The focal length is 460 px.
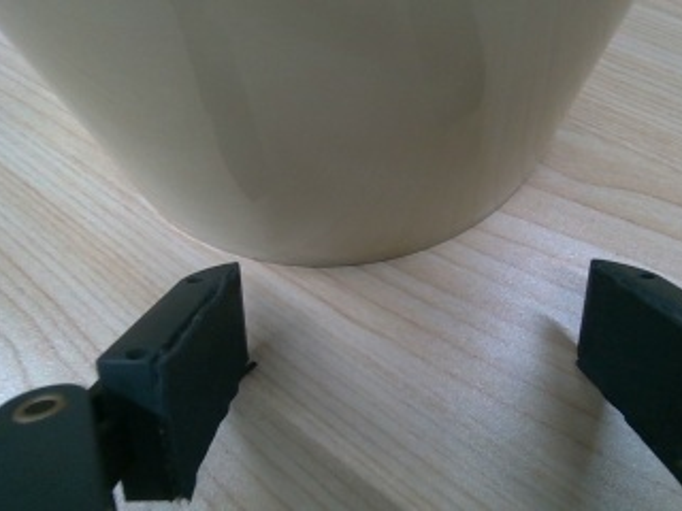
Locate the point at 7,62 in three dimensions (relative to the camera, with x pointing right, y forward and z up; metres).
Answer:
(-0.111, 0.162, 0.064)

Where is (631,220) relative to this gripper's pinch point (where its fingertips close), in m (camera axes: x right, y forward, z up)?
(0.059, 0.004, 0.016)

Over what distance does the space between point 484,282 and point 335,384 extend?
0.141ft

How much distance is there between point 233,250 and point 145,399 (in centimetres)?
6.1

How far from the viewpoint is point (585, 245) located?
0.370ft

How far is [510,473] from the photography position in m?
0.089

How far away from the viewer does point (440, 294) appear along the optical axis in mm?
109

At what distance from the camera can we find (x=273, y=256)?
112 millimetres

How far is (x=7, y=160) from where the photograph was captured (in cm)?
13.9

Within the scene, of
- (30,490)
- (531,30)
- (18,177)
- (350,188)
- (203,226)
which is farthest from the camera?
(18,177)

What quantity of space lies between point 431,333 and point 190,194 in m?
0.060

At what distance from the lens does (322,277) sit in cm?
11.4

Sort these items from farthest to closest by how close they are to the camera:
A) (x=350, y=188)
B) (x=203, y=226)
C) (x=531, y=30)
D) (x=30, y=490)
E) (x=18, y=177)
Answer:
(x=18, y=177)
(x=203, y=226)
(x=350, y=188)
(x=531, y=30)
(x=30, y=490)

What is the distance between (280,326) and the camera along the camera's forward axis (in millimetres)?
108

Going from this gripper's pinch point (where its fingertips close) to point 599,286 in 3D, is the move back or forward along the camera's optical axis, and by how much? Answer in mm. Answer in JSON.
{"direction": "back", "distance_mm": 30}

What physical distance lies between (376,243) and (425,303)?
1.8 centimetres

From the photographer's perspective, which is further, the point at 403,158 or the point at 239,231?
the point at 239,231

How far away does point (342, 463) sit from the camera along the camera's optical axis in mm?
93

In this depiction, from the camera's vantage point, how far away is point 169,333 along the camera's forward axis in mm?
64

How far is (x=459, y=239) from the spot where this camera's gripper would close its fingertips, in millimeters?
18

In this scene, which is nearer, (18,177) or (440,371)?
(440,371)

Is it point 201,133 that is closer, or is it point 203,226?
point 201,133

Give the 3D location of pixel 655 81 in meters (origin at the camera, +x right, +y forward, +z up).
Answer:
(0.100, 0.140, 0.055)

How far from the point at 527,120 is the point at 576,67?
0.013 metres

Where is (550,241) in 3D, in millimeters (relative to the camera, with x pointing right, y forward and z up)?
(53, 114, 4)

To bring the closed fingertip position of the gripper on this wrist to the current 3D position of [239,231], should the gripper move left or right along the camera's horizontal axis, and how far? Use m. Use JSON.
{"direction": "left", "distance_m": 0.039}
